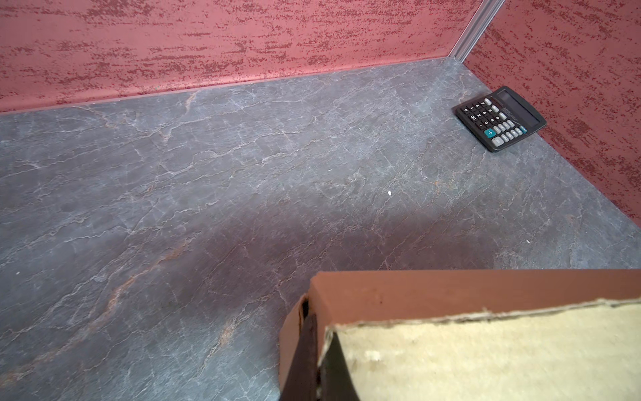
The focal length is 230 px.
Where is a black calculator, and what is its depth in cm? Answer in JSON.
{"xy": [499, 117], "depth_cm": 47.4}
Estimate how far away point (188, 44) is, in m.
0.349
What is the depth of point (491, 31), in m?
0.591
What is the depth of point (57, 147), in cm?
28.3
